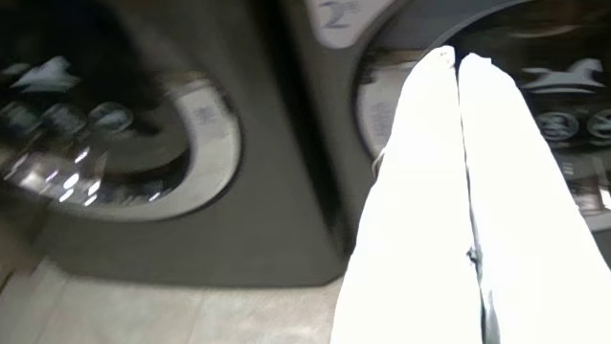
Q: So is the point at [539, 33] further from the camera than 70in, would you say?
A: nope
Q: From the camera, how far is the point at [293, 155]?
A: 102.6cm.
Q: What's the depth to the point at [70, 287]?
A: 149.6cm.
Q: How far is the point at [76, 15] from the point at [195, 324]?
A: Somewhere around 75.4cm.
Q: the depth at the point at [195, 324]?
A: Its depth is about 138.1cm.
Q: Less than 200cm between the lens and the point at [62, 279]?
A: yep
